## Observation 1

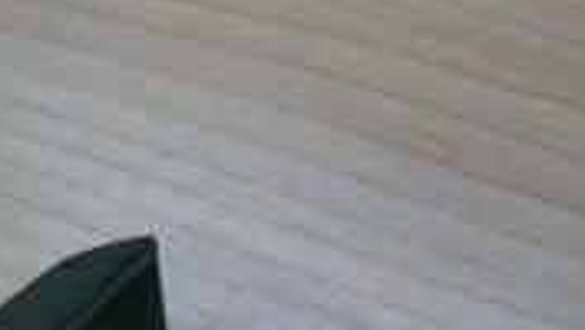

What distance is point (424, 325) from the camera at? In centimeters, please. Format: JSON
{"answer_cm": 9.9}
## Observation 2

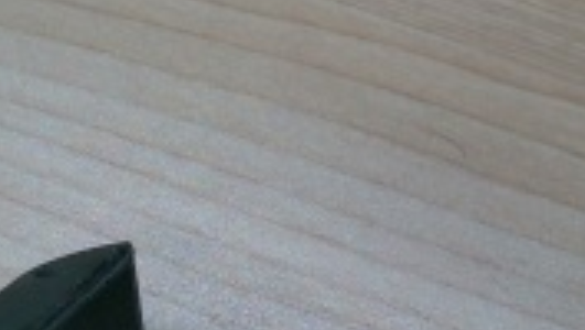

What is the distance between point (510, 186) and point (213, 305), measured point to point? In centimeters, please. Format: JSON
{"answer_cm": 4.8}
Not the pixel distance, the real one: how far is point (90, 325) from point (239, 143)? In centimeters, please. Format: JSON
{"answer_cm": 4.9}
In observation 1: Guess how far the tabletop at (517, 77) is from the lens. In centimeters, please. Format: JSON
{"answer_cm": 11.9}
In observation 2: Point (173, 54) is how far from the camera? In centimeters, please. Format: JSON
{"answer_cm": 13.0}
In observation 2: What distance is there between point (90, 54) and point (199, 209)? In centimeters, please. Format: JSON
{"answer_cm": 3.8}
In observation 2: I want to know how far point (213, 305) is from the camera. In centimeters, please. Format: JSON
{"answer_cm": 10.5}
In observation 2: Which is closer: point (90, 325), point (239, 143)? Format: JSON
{"answer": "point (90, 325)"}
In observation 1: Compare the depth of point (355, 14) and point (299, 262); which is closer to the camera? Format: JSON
{"answer": "point (299, 262)"}
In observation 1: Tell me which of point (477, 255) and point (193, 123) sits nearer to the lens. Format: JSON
{"answer": "point (477, 255)"}
